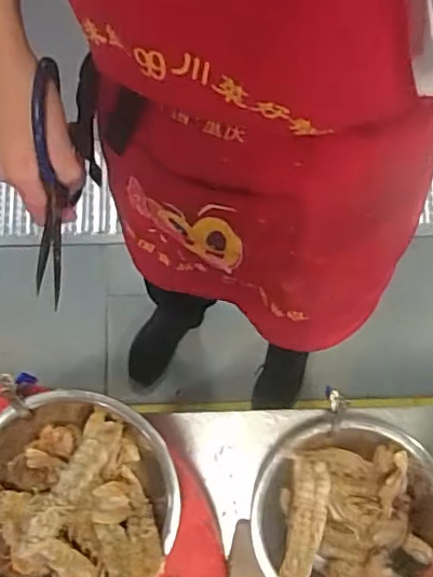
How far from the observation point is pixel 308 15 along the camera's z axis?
0.333m

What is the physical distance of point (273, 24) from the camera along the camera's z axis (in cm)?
34.8

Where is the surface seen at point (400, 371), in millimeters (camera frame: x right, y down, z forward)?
(484, 223, 1537)

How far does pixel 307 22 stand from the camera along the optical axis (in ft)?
1.105

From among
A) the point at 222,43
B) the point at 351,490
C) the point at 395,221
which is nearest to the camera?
the point at 222,43

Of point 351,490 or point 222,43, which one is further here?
point 351,490

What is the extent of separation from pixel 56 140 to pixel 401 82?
0.967 ft

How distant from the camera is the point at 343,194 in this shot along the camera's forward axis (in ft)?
1.718

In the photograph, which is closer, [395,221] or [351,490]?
[395,221]

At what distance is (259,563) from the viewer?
0.610 meters

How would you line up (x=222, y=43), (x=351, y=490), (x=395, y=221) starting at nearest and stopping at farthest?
(x=222, y=43)
(x=395, y=221)
(x=351, y=490)

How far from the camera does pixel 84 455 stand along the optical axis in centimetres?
56.0

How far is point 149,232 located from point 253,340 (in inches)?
34.20

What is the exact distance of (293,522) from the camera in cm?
61.1

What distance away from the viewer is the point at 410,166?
52.4 centimetres

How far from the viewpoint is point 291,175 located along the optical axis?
0.501 m

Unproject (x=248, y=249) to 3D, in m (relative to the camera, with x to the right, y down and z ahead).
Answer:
(0.032, -0.033, 0.584)

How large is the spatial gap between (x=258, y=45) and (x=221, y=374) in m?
1.230

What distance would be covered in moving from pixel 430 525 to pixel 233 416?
259 mm

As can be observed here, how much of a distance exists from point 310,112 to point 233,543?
47.9 cm

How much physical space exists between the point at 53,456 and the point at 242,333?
991 mm

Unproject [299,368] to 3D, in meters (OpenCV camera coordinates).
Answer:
(0.220, 0.215, 1.543)
